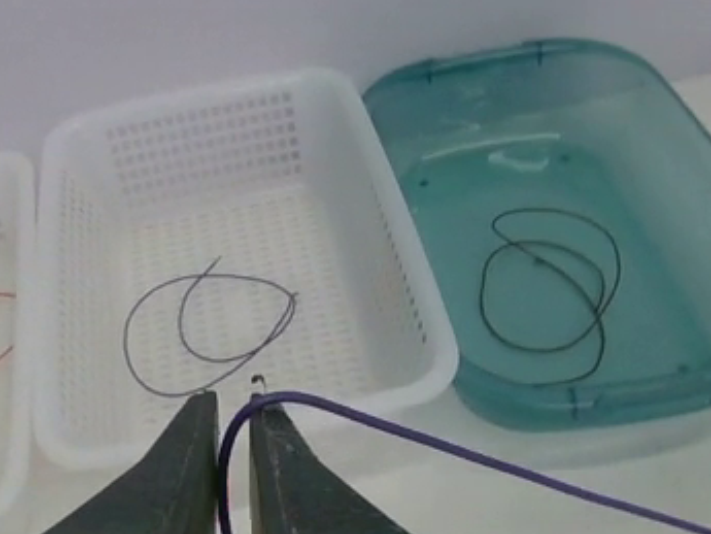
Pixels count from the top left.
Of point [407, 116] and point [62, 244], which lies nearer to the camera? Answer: Point [62, 244]
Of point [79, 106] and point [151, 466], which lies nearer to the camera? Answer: Point [151, 466]
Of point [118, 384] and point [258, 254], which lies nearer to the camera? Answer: Point [118, 384]
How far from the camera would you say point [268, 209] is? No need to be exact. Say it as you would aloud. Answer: Seventy-three centimetres
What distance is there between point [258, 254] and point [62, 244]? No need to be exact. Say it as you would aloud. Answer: Seventeen centimetres
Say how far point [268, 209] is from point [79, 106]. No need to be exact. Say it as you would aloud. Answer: Nineteen centimetres
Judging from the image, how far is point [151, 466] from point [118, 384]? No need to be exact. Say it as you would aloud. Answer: Fifty-two centimetres
